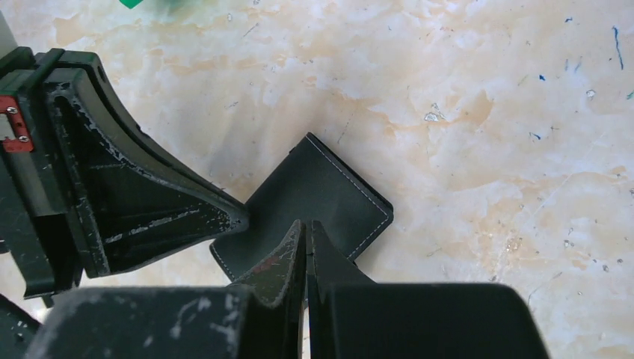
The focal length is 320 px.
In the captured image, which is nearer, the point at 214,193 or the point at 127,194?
the point at 127,194

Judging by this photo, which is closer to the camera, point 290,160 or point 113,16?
point 290,160

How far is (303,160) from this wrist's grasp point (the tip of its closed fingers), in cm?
6.8

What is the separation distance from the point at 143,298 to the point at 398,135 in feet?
0.62

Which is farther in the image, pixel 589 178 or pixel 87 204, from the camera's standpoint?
pixel 589 178

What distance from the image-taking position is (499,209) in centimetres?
18.5

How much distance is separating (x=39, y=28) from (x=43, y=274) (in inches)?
11.18

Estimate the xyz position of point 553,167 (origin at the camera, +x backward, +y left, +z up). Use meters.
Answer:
(-0.179, -0.132, 0.008)

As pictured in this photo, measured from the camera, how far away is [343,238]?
194mm

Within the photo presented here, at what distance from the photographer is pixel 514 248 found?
0.18m

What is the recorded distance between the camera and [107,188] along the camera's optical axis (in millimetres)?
150

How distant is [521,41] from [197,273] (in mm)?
260

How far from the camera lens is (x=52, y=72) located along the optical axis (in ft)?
0.40

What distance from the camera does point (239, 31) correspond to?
0.790ft

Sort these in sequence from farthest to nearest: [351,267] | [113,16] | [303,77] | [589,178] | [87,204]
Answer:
[113,16] > [303,77] > [589,178] > [87,204] > [351,267]

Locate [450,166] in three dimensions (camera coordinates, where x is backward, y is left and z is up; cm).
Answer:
(-19.4, -8.0, 0.9)

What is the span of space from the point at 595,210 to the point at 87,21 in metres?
0.41

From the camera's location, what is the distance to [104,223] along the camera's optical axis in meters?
0.16

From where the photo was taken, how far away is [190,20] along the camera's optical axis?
254 mm

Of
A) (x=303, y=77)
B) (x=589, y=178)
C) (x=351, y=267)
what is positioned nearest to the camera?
(x=351, y=267)

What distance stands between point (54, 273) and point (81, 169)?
49 mm

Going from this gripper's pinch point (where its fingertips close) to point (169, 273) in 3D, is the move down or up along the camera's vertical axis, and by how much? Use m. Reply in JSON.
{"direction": "down", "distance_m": 0.048}

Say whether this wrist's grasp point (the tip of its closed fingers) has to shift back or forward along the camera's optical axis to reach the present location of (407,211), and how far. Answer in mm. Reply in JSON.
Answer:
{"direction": "forward", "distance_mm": 50}

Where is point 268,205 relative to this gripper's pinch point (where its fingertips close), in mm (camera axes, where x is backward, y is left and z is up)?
(-63, 28, 5)

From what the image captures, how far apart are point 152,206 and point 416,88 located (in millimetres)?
168

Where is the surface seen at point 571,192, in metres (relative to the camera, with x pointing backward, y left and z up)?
(-0.176, -0.140, -0.006)

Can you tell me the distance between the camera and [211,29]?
247 mm
